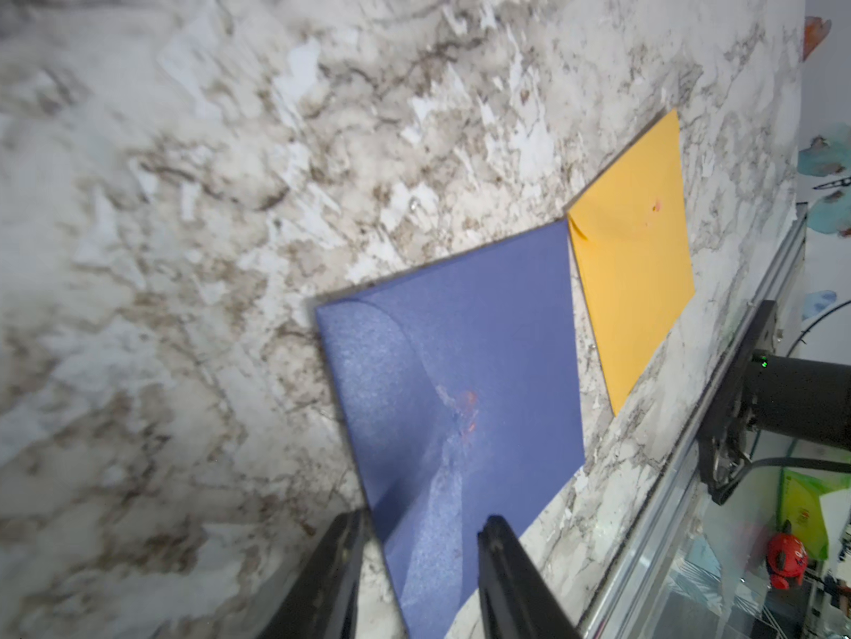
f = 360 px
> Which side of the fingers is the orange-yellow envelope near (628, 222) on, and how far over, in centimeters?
10.4 right
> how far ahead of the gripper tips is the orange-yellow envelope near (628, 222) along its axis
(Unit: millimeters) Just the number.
113
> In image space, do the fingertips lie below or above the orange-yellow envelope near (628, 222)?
below
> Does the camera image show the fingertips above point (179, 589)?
yes
